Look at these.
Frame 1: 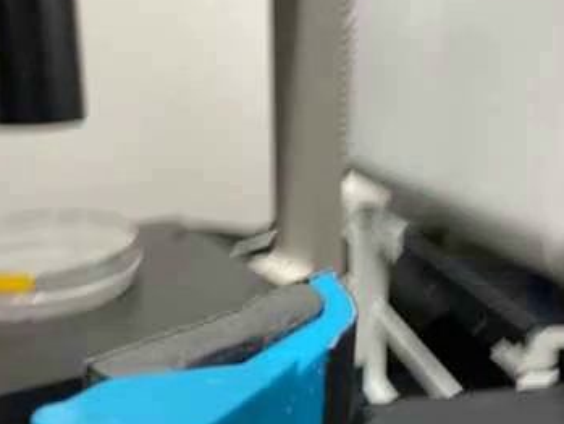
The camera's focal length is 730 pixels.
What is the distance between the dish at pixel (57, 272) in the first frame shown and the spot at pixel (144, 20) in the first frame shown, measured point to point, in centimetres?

82.8

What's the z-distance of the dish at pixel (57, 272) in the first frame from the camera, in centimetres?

29.6

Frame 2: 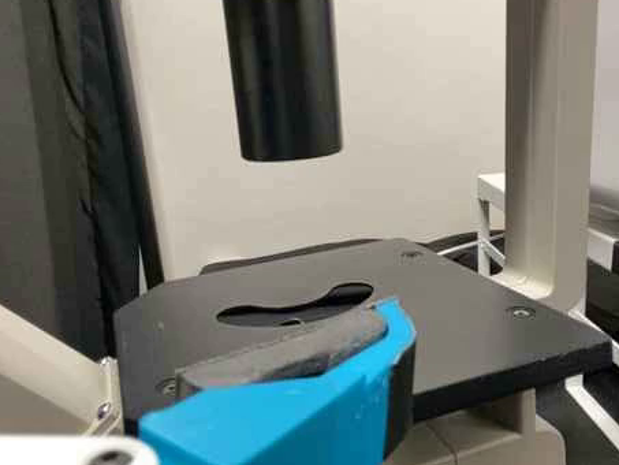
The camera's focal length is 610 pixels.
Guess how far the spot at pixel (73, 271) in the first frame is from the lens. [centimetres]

30.0

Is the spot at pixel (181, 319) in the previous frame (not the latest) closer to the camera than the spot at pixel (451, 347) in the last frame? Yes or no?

No.

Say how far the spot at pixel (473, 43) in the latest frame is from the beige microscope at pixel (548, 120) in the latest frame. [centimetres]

79.3

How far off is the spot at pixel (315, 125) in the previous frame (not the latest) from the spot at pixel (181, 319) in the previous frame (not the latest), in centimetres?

11.8

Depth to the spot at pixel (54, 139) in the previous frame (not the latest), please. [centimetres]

108.0

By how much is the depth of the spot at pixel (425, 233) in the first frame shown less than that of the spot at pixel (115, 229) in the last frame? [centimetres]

53.9

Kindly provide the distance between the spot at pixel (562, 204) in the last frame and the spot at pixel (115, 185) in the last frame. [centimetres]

84.7

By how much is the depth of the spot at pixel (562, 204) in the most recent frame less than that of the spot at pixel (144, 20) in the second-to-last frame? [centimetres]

75.3

